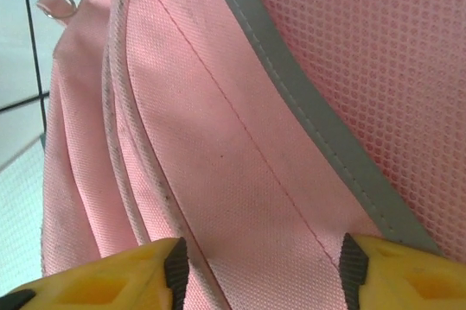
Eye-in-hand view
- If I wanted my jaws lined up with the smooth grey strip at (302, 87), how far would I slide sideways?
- Right by 0.9cm
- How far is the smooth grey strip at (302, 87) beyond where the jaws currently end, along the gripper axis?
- 1.3cm
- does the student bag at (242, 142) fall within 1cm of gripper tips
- No
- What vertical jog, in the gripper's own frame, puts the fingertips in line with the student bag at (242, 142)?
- Up by 2.5cm
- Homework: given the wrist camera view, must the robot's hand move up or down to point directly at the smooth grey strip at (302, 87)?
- Up
